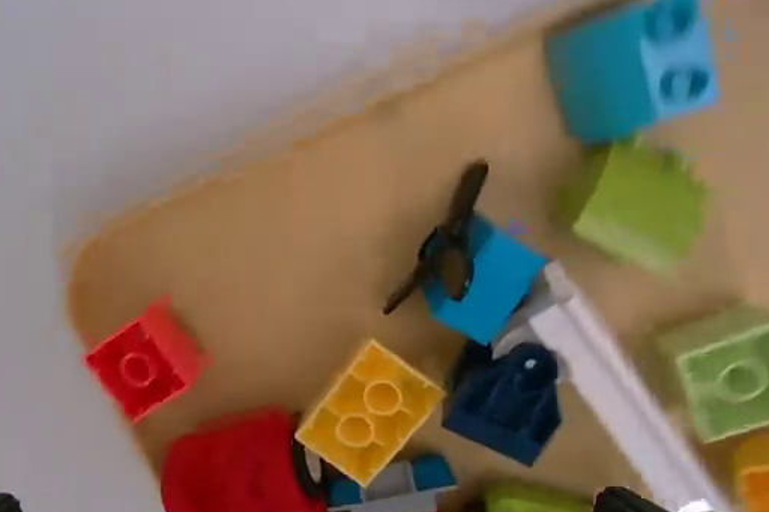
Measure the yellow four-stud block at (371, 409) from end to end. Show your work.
Physical size: about 4.7 cm
Edges: (329, 463), (407, 365)
Apparent size = sqrt((407 - 329)^2 + (463 - 365)^2) = 125 px
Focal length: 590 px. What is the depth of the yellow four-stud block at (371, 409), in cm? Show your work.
Depth = focal length * physical size / apparent size = 590 * 4.7 / 125 = 22.2 cm
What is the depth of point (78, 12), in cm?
21.3
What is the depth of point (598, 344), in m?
0.170
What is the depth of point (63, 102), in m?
0.224
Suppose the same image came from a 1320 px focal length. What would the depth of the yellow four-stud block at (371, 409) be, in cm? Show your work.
Depth = focal length * physical size / apparent size = 1320 * 4.7 / 125 = 49.6 cm
